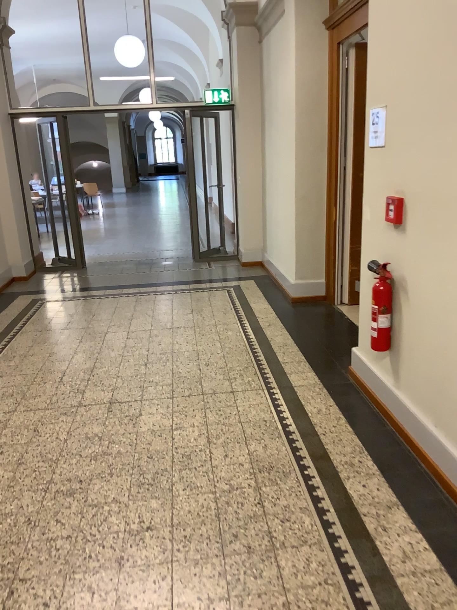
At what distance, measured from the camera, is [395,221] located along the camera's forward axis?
106 inches

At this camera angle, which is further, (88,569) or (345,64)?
(345,64)

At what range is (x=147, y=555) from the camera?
6.58 feet

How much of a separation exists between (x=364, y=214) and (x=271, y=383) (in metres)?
1.28

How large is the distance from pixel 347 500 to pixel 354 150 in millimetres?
3260

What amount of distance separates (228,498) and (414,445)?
1015 mm

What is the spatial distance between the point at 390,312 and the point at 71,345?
8.88 ft

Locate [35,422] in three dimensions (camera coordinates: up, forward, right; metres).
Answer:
(-0.75, 3.08, -1.17)

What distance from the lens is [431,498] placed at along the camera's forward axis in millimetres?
2252

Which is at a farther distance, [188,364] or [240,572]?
[188,364]

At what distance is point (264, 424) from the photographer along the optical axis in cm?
295

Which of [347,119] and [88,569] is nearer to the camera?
[88,569]

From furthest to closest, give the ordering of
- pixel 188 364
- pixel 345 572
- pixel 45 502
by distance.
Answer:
1. pixel 188 364
2. pixel 45 502
3. pixel 345 572

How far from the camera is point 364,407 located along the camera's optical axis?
3.07m

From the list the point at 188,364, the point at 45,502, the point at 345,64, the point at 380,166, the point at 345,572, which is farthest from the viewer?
the point at 345,64

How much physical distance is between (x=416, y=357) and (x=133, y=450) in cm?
157

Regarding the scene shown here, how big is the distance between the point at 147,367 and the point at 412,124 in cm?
245

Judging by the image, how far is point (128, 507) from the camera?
229 cm

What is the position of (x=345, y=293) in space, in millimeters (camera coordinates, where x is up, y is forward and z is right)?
(49, 4742, 1103)

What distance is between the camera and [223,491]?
2.39 m

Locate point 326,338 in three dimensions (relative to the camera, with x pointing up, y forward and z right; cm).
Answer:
(-33, 420, 82)

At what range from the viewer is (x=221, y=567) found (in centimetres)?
193

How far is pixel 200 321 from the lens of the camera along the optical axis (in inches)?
188
